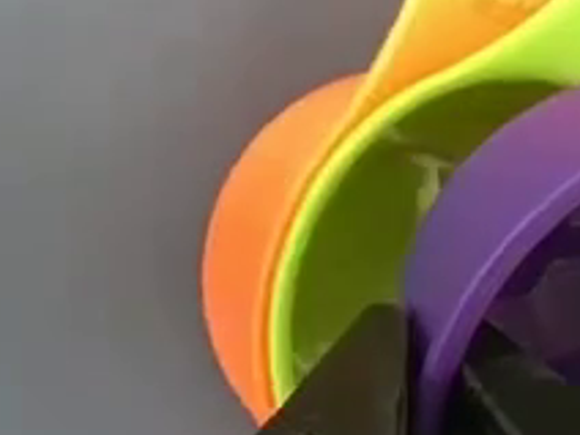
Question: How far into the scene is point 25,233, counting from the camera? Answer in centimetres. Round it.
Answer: 18 centimetres

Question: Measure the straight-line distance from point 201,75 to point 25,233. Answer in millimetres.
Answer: 47 millimetres

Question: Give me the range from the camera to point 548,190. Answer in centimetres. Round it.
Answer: 9 centimetres

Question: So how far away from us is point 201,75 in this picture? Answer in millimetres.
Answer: 180 millimetres

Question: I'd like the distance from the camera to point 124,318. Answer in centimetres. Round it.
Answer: 18 centimetres

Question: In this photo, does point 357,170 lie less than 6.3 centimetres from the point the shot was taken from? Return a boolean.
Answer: false

